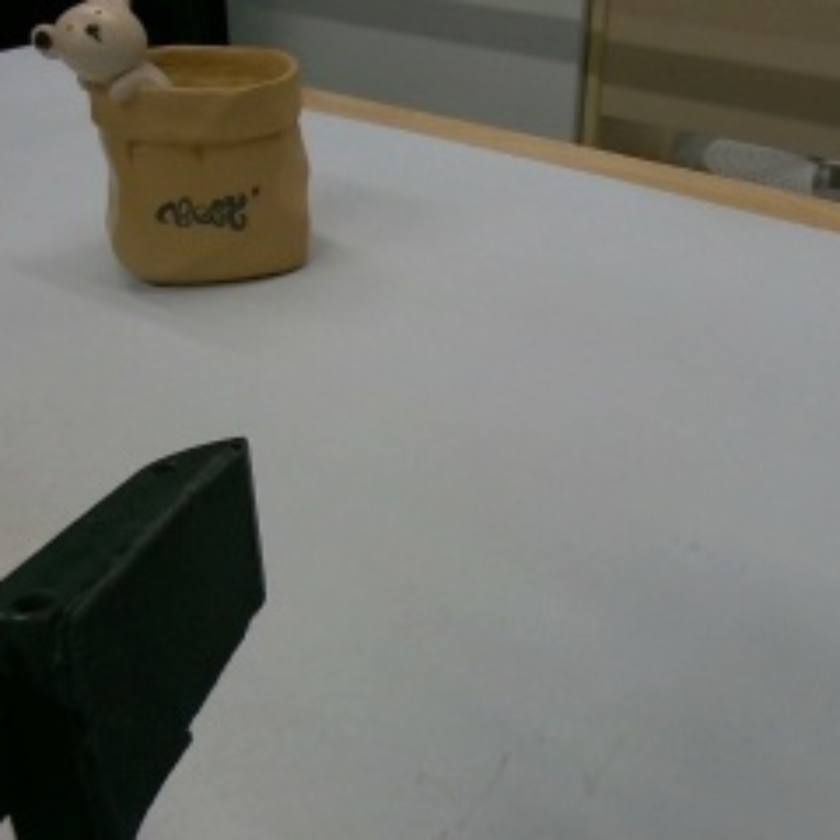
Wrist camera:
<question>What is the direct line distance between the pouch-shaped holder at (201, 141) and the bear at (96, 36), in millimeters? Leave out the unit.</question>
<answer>43</answer>
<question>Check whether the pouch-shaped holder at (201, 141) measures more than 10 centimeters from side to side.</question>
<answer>Nope</answer>
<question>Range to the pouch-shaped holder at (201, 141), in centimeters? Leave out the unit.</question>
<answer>27.3</answer>
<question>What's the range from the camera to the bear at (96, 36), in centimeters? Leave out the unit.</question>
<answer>24.6</answer>
